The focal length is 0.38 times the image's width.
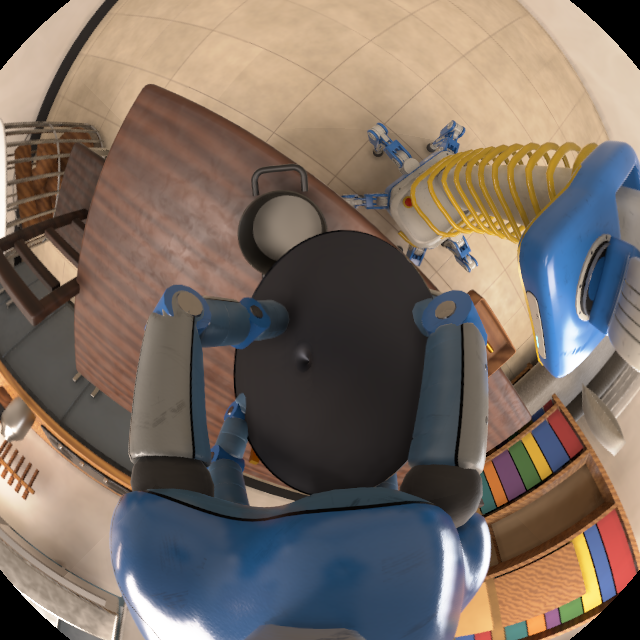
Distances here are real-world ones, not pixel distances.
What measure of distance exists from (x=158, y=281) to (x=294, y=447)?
468 millimetres

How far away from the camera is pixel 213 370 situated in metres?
0.533

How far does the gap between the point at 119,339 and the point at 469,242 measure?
1552 millimetres

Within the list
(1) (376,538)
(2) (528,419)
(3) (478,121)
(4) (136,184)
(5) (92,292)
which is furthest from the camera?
(3) (478,121)

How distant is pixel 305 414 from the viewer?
0.104m

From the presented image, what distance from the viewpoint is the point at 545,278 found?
0.200m

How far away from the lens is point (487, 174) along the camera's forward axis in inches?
18.26

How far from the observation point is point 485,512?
1.150m

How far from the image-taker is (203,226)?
0.370 m

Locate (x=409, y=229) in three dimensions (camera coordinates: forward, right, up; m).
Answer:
(0.837, 0.337, 0.341)

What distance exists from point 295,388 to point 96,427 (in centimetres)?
168.4

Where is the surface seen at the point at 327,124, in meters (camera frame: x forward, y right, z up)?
(0.852, 0.034, 0.877)

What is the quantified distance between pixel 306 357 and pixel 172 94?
504 mm

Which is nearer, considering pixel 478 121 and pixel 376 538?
pixel 376 538

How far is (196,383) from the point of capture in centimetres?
5.3

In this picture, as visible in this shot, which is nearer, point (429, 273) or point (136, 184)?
point (136, 184)

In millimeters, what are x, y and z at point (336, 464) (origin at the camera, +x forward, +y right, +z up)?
(87, 7, -58)

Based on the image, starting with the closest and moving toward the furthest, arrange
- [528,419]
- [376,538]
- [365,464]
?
1. [376,538]
2. [365,464]
3. [528,419]

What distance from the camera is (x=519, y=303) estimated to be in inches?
50.66

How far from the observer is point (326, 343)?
104mm

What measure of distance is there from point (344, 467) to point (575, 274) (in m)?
0.347

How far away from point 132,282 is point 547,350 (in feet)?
2.616

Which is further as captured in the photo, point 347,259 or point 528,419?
point 528,419
